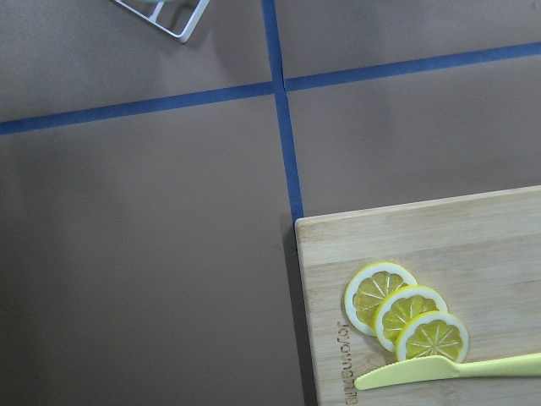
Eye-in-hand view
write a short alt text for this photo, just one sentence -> lemon slices and a pale yellow-green knife on a wooden board, beside a grey surface marked with blue lines.
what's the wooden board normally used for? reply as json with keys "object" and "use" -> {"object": "wooden board", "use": "cutting and preparing food"}
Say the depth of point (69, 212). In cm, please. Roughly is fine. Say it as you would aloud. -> thirty-two centimetres
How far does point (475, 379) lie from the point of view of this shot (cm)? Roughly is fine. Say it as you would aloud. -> thirty-two centimetres
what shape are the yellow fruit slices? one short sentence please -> they're round, flat discs.
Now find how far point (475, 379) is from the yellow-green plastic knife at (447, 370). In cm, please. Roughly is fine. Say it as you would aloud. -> three centimetres
